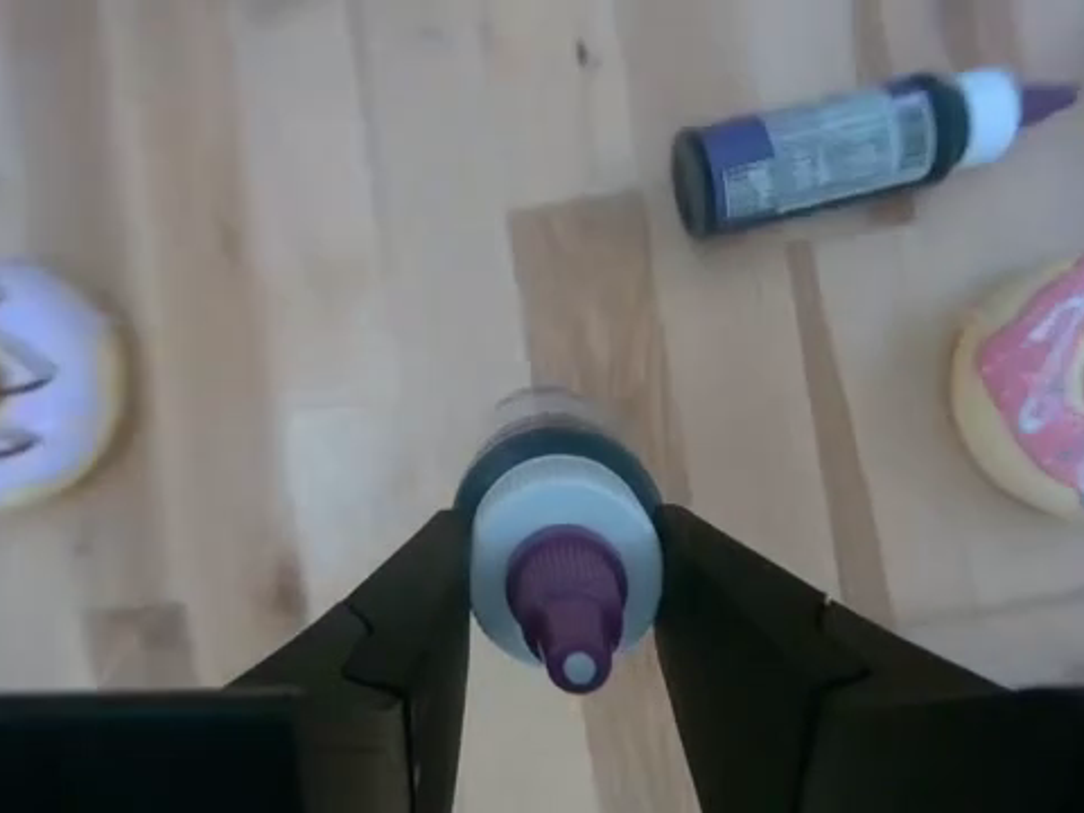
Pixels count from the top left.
How big is the purple cap at pixel (567, 574) along its longest side?
2.0 cm

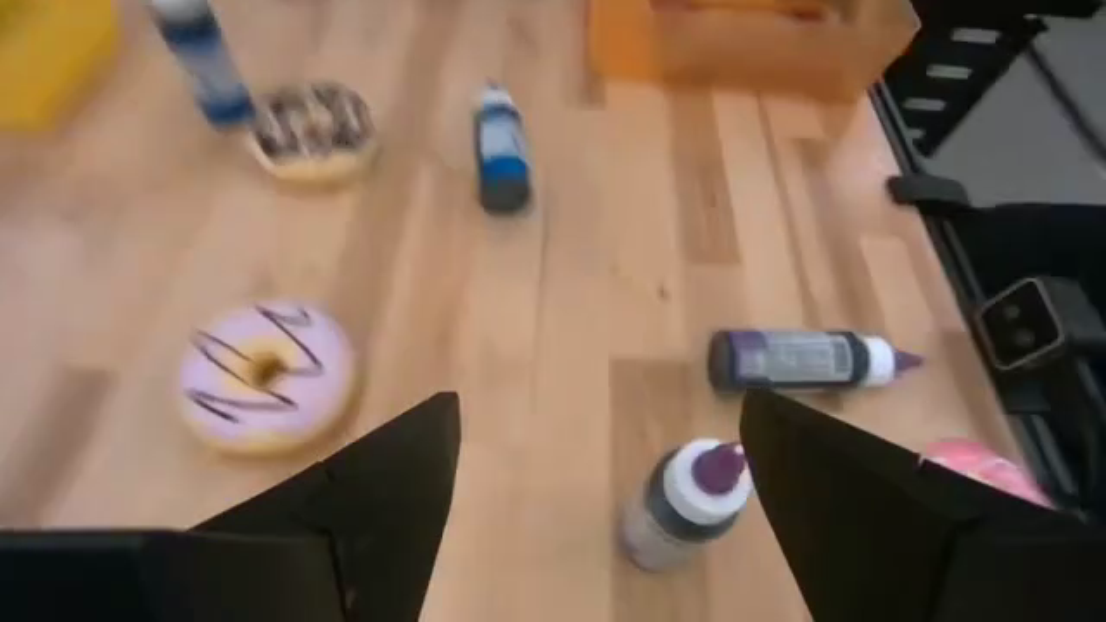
How big is the purple-capped bottle at pixel (757, 360) along its longest side?
12.5 cm

